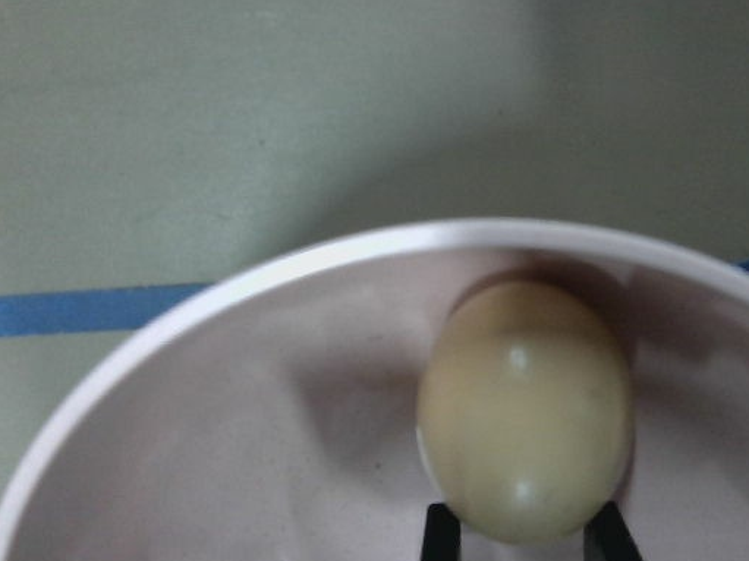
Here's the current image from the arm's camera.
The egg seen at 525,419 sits 5 inches from the camera.
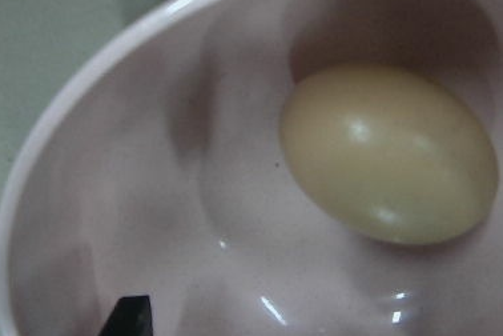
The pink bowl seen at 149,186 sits 6 inches from the camera.
